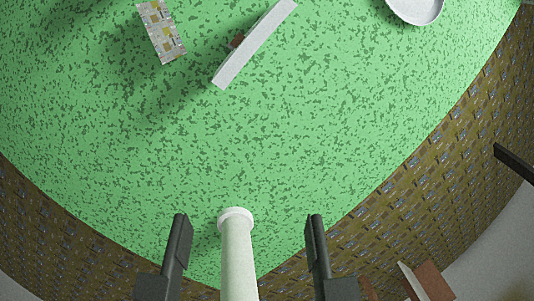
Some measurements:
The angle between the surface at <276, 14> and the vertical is 90°.
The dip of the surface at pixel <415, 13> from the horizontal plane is 2°.
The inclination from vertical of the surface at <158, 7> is 30°.
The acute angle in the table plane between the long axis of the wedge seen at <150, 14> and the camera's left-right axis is 69°.
